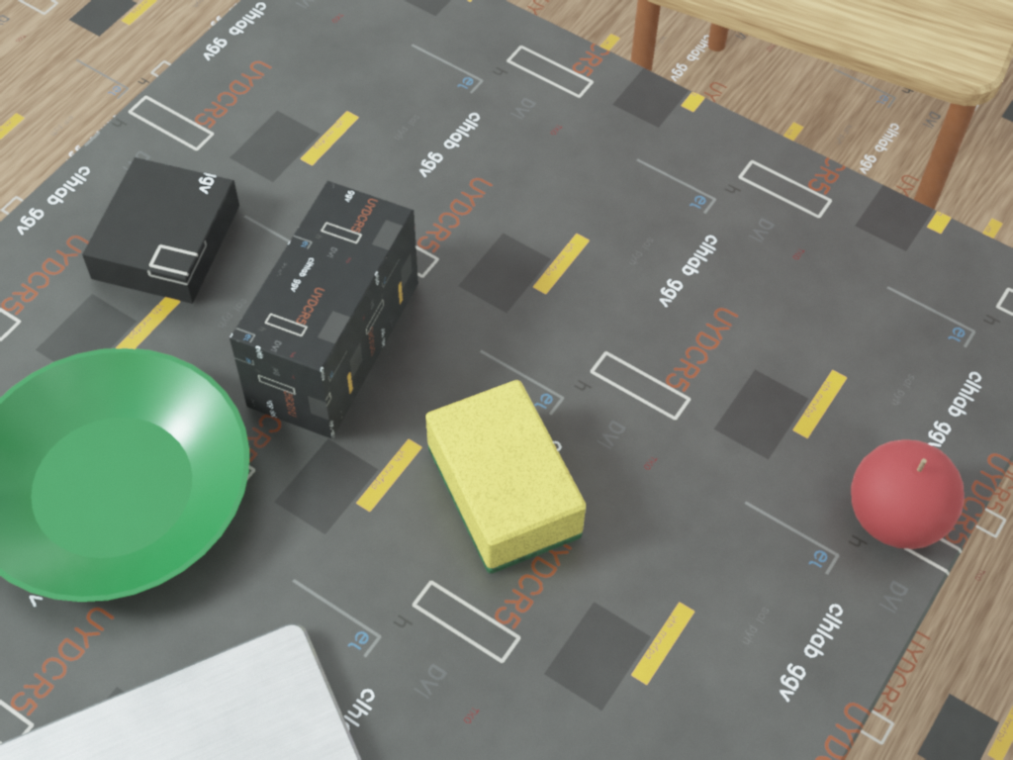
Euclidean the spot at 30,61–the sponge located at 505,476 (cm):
169.9
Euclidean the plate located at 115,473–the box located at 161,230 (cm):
16.0
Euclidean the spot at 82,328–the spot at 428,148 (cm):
25.4
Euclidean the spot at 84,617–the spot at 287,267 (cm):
22.3
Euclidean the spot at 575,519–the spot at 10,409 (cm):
33.1
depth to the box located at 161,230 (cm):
93.0
